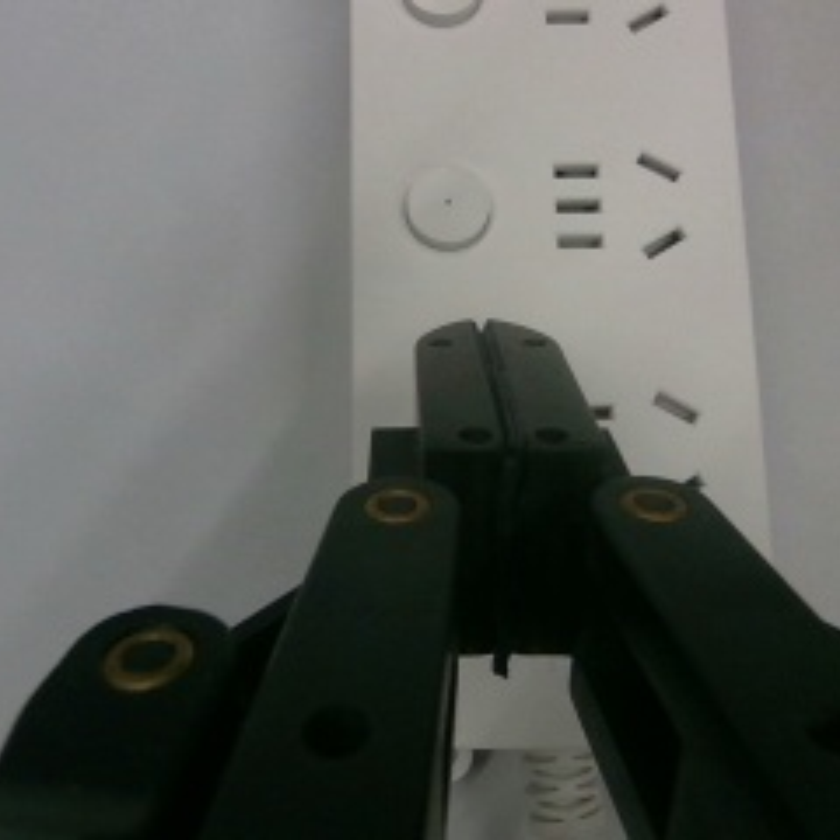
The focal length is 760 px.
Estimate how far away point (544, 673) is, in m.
0.106
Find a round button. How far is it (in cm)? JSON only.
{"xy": [449, 201], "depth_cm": 13.1}
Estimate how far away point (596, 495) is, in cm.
7.9
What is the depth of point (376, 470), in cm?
9.2
